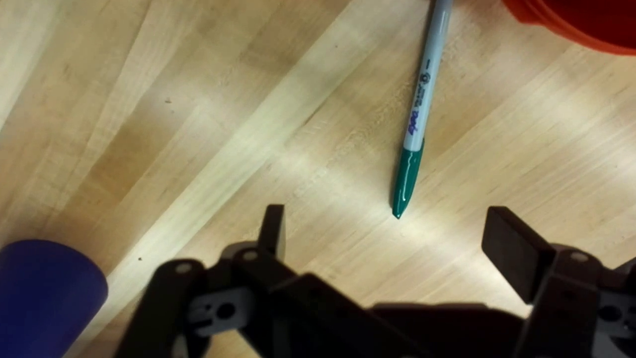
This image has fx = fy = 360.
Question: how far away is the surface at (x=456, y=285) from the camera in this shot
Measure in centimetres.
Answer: Its depth is about 28.8 cm.

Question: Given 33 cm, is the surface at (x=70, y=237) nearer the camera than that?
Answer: yep

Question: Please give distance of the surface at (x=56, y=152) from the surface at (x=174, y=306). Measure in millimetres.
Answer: Roughly 196 mm in a straight line.

